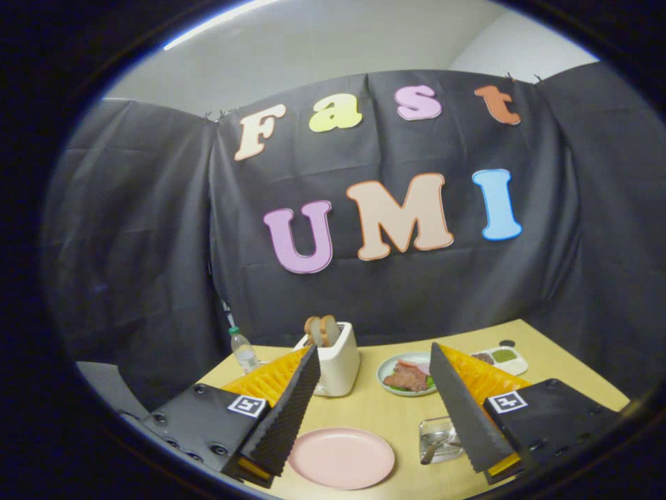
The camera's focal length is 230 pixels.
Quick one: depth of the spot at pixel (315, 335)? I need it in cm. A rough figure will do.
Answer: about 54 centimetres
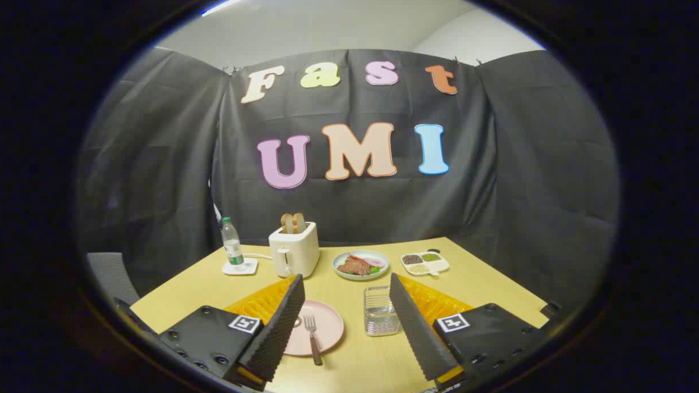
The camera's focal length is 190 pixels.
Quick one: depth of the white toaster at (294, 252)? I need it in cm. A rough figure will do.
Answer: about 51 centimetres
